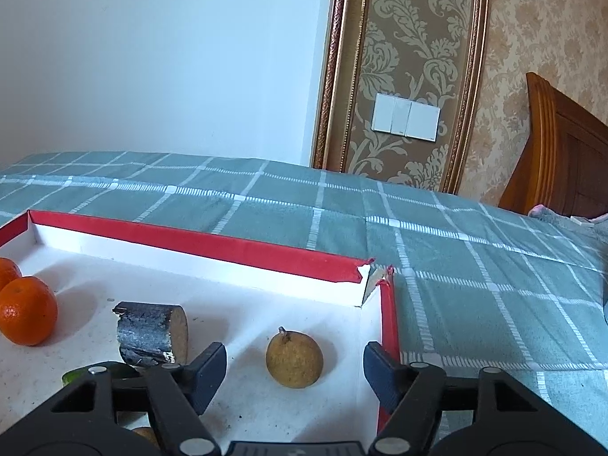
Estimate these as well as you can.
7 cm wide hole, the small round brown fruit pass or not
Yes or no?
yes

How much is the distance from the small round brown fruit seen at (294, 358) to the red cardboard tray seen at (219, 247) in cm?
10.5 cm

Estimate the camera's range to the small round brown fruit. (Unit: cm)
15.7 cm

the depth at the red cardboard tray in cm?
22.7 cm

